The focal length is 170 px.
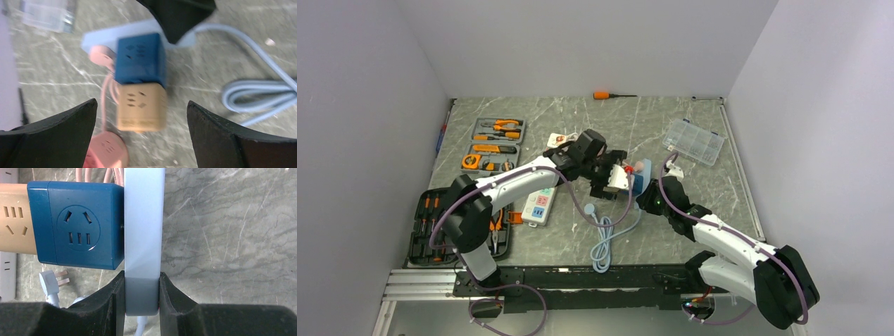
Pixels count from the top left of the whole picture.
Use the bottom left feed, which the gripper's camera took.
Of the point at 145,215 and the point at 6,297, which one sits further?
the point at 6,297

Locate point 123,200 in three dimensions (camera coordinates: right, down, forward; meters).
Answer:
(-0.017, -0.036, 0.115)

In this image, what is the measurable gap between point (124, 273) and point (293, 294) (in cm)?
14.6

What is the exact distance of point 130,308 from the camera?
12.9cm

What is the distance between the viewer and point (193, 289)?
0.585 feet

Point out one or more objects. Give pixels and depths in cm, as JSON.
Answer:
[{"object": "tan cube", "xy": [7, 220], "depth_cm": 12.9}, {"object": "dark blue cube adapter", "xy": [80, 226], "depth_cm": 10.9}, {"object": "shorter light-blue strip", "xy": [144, 220], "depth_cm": 11.3}]

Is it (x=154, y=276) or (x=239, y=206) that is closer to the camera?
(x=154, y=276)

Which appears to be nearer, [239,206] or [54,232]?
[54,232]

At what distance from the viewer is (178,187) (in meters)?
0.178

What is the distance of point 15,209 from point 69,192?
0.182 ft

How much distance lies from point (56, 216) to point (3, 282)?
0.972ft

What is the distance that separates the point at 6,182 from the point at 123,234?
30.6cm

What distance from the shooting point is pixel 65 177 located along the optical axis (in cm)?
24.7

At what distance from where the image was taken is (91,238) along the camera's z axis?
0.364 feet

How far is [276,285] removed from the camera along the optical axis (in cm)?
14.6

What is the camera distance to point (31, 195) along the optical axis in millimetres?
108

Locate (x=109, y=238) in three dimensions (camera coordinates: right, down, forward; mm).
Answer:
(-26, -9, 110)

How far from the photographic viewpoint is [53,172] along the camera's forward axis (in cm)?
25.7
